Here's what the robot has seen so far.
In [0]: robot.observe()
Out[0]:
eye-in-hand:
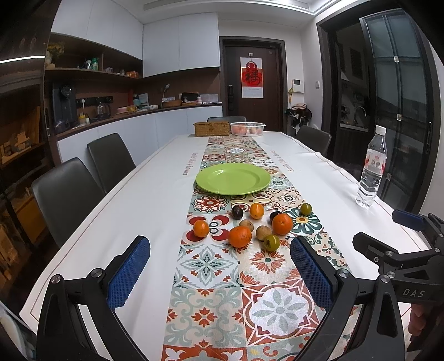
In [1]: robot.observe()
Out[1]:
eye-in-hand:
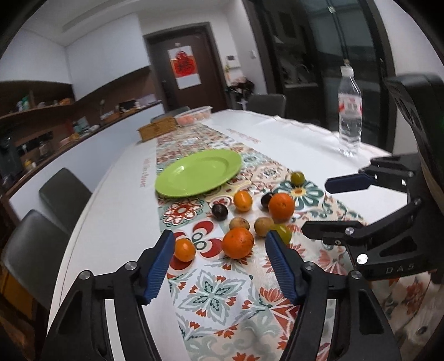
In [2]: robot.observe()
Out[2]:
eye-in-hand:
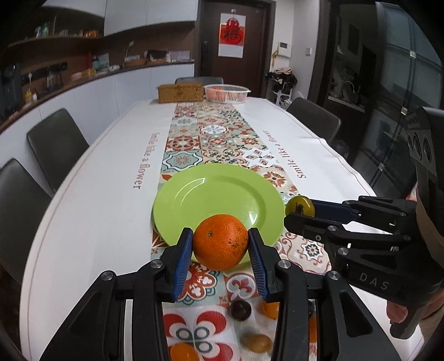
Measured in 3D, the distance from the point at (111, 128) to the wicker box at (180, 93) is 430mm.
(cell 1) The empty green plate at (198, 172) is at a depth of 428mm.
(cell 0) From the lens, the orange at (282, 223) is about 287mm away.
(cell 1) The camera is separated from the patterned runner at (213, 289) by 179mm.
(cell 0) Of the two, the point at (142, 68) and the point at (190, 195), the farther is the point at (142, 68).
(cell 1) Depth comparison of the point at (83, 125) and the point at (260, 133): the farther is the point at (83, 125).
